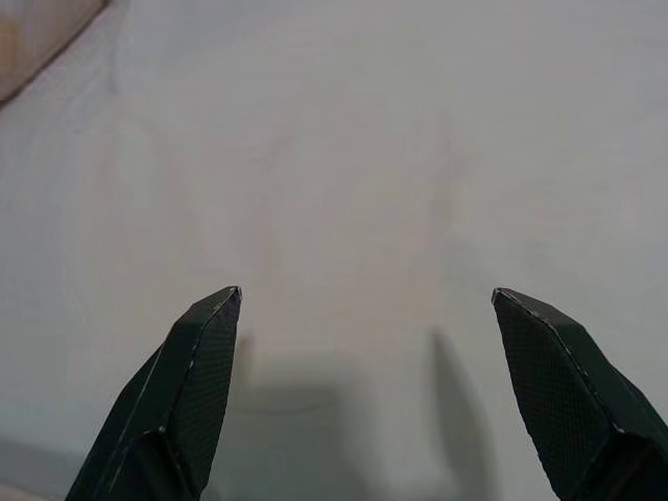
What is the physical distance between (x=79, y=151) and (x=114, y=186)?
4.8cm

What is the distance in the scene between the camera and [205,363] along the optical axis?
0.083 meters

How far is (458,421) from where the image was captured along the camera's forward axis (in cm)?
13.4

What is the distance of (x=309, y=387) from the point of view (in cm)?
14.5

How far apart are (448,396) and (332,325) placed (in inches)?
1.86

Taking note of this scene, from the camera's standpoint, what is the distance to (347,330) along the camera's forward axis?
0.156 m

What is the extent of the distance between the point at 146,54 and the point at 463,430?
0.323 metres

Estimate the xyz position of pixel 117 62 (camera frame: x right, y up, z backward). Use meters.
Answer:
(-0.160, 0.135, -0.310)

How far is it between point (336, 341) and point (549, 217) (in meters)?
0.101

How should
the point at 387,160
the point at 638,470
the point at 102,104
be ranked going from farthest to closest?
1. the point at 102,104
2. the point at 387,160
3. the point at 638,470

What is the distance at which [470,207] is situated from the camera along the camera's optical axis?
0.181 m

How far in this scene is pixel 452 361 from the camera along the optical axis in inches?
5.70

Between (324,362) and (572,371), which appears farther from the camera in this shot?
(324,362)

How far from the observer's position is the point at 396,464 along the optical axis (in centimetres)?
13.0

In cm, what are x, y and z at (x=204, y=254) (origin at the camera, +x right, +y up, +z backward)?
(-5.7, -0.4, -18.7)

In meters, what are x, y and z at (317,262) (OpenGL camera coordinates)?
(-0.006, -0.007, -0.175)

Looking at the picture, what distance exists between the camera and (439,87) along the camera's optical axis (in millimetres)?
238

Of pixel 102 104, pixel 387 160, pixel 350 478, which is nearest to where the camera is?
pixel 350 478

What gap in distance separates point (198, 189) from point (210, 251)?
42mm

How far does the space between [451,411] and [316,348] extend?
0.050 metres

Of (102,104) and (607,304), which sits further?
(102,104)

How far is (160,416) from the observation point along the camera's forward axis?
67 millimetres
